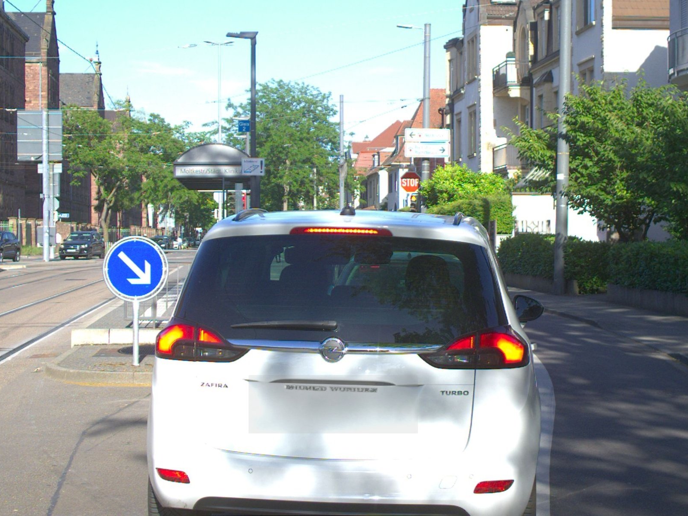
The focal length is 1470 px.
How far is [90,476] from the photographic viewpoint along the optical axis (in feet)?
29.9

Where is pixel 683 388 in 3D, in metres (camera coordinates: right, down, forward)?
(3.49, 1.34, 15.19)

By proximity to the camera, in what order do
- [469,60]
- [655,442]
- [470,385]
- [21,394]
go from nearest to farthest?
1. [470,385]
2. [655,442]
3. [21,394]
4. [469,60]

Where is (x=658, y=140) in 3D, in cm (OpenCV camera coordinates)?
(659, -244, 3099)

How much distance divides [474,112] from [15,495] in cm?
6510

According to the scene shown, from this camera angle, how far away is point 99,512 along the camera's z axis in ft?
26.1

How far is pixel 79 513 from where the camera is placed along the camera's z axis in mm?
7924

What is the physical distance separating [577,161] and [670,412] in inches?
857

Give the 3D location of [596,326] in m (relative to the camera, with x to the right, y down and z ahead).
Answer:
(4.31, 1.16, 25.20)

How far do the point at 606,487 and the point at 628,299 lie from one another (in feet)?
71.6

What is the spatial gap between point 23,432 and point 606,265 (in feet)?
80.3

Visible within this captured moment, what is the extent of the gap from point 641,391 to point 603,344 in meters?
6.13

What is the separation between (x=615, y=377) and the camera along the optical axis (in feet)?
53.4

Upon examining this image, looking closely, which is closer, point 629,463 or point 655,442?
point 629,463

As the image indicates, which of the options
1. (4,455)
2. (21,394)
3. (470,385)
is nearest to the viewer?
(470,385)

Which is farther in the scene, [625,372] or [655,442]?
[625,372]

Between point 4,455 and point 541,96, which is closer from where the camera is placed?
point 4,455

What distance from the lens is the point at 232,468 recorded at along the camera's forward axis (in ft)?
20.5

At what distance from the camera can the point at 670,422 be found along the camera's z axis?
41.3 ft

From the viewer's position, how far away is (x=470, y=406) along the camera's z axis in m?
6.22

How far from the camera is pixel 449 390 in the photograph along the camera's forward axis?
6.21m

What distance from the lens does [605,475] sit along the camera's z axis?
9.58 m

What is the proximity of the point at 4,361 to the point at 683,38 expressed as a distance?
92.0ft
